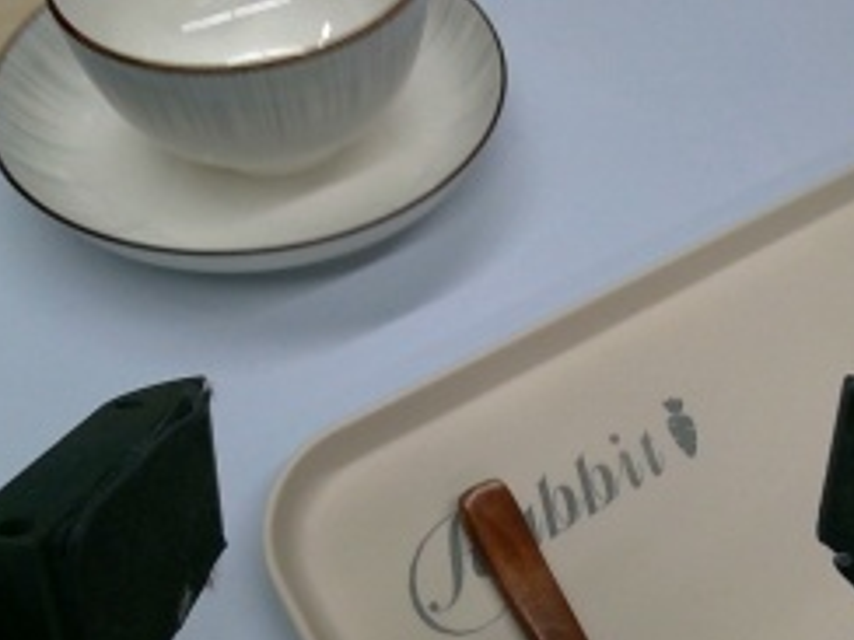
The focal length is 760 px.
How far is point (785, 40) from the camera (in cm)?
33.2
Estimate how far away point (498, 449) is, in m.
0.224
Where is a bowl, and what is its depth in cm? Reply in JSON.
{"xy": [250, 78], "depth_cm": 20.4}
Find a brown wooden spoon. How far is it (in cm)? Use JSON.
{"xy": [491, 515], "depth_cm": 20.9}
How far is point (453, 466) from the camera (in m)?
0.221
